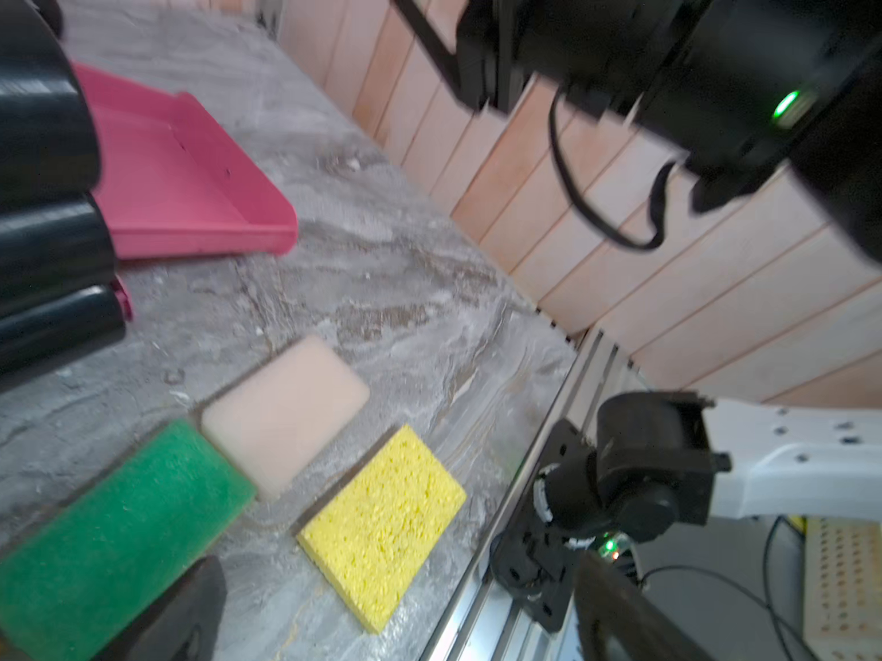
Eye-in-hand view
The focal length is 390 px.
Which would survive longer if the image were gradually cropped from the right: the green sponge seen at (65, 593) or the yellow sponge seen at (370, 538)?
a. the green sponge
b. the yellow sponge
a
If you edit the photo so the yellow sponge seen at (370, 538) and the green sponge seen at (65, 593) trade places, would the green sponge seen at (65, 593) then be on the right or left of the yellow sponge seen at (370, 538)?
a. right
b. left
a
